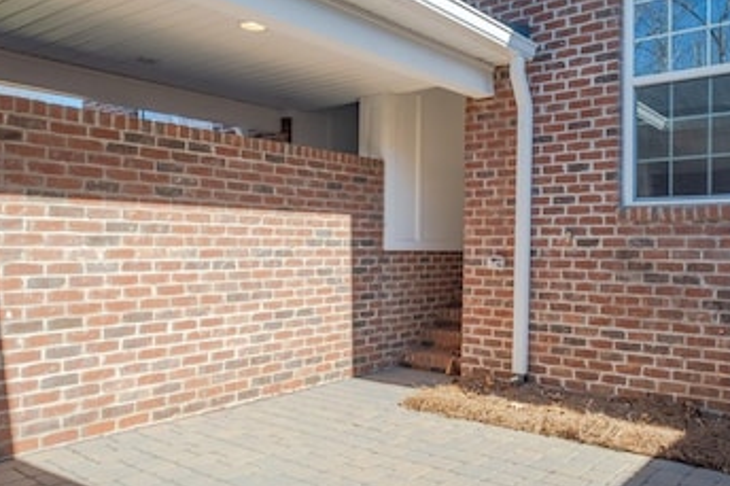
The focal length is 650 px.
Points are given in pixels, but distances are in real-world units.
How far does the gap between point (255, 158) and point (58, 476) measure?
2.63 meters

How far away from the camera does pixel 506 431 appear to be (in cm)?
436

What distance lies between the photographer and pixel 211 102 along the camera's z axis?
6.90 meters

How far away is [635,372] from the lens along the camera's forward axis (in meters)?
4.57

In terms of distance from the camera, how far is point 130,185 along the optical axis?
4716mm

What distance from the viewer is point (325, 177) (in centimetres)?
600

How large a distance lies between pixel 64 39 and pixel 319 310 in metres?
2.81

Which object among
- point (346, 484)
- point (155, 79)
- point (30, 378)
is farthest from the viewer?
point (155, 79)

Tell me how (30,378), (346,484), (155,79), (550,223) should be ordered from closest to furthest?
(346,484), (30,378), (550,223), (155,79)

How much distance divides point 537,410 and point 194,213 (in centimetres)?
291

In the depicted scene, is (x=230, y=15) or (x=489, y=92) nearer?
(x=230, y=15)

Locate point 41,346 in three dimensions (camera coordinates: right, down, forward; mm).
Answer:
(-1893, 627, 4310)

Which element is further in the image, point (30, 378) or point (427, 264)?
point (427, 264)

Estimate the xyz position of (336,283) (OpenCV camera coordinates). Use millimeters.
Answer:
(-222, 370, 6069)

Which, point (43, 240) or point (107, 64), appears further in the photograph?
point (107, 64)

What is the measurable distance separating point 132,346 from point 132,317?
7.9 inches

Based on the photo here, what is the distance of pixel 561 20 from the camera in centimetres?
509

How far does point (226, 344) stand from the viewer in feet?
17.2

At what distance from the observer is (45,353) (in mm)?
4327

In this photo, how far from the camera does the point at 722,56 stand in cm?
420

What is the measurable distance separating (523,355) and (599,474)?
1793 millimetres

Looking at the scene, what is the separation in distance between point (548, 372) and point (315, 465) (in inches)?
86.1

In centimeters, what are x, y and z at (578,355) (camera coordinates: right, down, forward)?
(170, 89, 492)
